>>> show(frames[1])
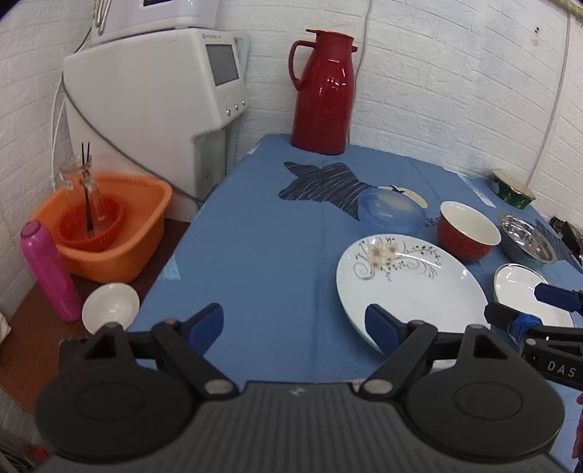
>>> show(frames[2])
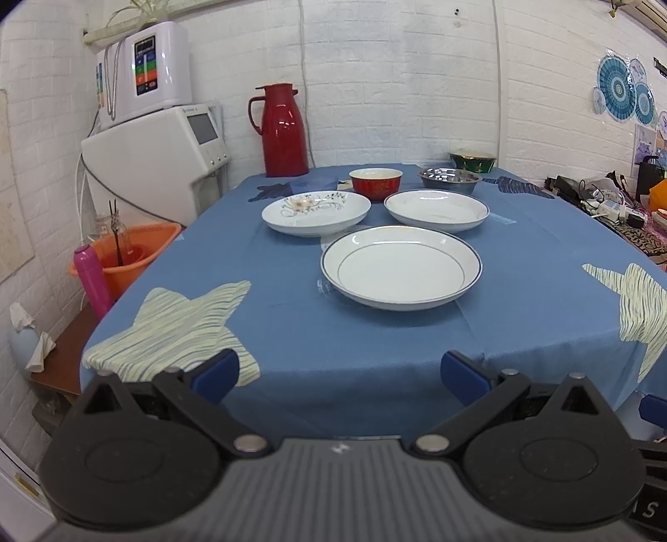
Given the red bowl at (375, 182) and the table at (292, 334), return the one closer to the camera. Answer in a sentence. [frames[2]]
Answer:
The table is closest.
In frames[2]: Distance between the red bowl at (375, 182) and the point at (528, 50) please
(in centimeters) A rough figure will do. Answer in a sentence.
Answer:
They're about 91 cm apart.
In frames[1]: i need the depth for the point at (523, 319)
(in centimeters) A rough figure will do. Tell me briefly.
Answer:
Roughly 13 cm from the viewpoint.
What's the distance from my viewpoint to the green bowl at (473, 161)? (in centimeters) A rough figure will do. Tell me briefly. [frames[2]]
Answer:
83 cm, roughly.
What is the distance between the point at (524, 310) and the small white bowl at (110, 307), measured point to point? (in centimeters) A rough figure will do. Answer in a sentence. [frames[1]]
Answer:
It comes to 65 cm.
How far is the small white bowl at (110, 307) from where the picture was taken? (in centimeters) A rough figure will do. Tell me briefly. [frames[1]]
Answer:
38 cm.
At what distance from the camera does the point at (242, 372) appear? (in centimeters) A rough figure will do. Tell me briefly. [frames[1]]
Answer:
About 20 cm from the camera.
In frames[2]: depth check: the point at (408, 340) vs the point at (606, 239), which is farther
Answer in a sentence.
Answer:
It would be the point at (606, 239).
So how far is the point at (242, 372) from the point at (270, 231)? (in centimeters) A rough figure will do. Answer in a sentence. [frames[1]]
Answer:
They're about 19 cm apart.
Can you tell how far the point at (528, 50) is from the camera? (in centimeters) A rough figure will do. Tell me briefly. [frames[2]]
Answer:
75 cm.
